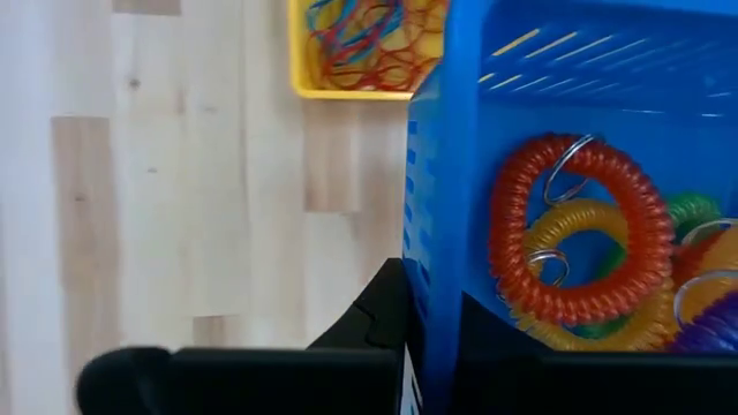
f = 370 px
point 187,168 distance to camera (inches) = 11.1
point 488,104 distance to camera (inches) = 6.1
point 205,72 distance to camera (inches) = 11.0
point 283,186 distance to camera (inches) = 11.6
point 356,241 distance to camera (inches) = 12.1
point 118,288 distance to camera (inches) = 11.0
